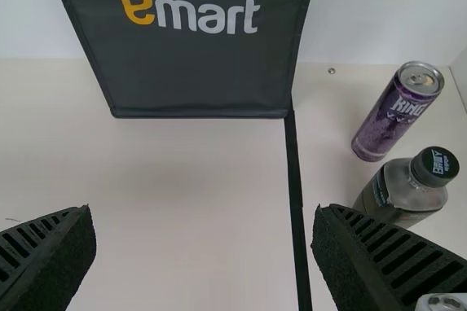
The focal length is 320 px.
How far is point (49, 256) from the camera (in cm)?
8.5
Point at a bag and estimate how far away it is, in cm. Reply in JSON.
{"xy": [167, 57], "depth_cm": 41.3}
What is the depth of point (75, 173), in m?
0.487
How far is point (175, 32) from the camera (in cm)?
37.4
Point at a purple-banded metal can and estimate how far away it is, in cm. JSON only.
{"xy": [416, 85], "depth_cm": 37.6}
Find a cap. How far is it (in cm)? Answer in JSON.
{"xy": [435, 167], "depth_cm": 31.4}
